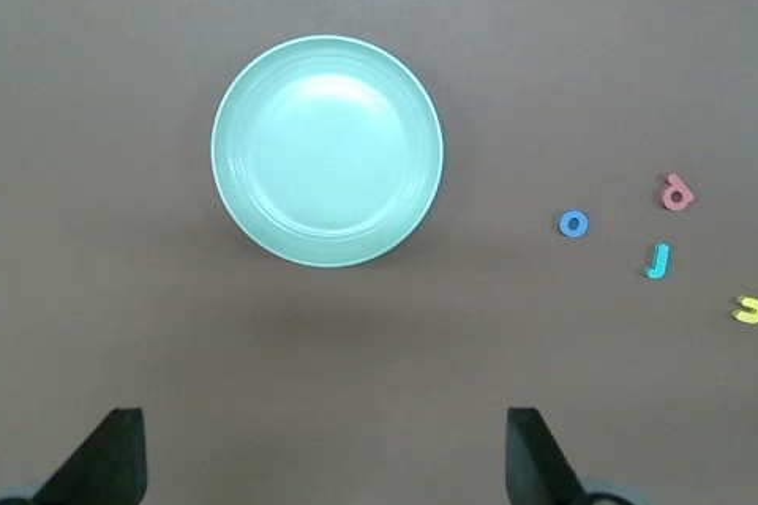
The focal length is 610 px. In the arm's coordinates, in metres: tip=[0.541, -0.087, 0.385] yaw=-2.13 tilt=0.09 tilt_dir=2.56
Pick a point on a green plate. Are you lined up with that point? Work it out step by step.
Green plate: at (326, 152)
Spot straight below the gripper: (356, 184)
Offset right in the image ≈ -0.026 m
Offset up in the image ≈ 0.028 m
Image right, in the arm's axes = (cos(yaw), sin(yaw)) = (cos(-2.13), sin(-2.13)) = (-0.531, -0.848)
Image up, in the arm's axes = (-sin(yaw), cos(yaw)) = (0.848, -0.531)
Move = offset right · image right + offset up · image up = -0.026 · (-0.531, -0.848) + 0.028 · (0.848, -0.531) = (0.038, 0.007) m
Goal = tip + move = (0.541, -0.087) + (0.038, 0.007) = (0.579, -0.080) m
Distance to move = √(0.038² + 0.007²) = 0.039 m
Lined up (within 0.02 m)? 0.039 ≥ 0.02, so no
